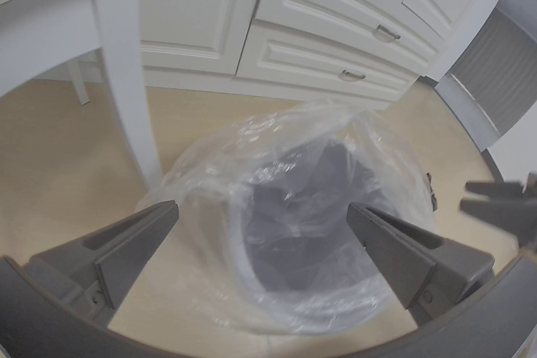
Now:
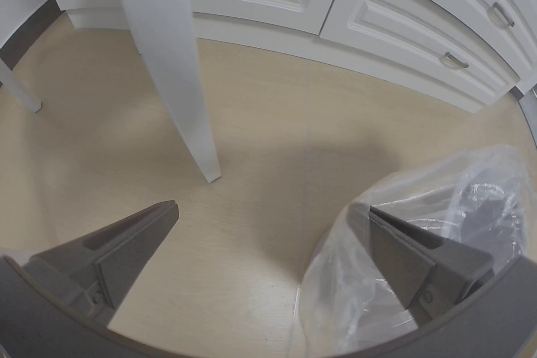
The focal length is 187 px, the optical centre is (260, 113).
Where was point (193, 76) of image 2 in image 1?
[150, 134]
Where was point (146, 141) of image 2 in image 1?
[104, 183]
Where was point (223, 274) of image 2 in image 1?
[192, 279]
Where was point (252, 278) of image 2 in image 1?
[215, 278]
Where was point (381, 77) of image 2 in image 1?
[293, 99]
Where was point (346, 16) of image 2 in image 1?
[255, 58]
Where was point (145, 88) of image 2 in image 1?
[93, 136]
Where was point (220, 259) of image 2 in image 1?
[187, 268]
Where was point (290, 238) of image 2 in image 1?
hidden
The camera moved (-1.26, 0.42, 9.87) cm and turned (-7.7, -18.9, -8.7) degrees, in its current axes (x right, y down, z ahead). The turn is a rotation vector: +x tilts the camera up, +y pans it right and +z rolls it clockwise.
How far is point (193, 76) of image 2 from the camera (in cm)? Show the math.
Same point in image 1: (150, 134)
Lens distortion: too large to triangulate
Depth by eye ≈ 9.5 cm
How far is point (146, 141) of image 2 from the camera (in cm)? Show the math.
Same point in image 1: (104, 183)
Lens distortion: too large to triangulate
Depth by eye ≈ 31.1 cm
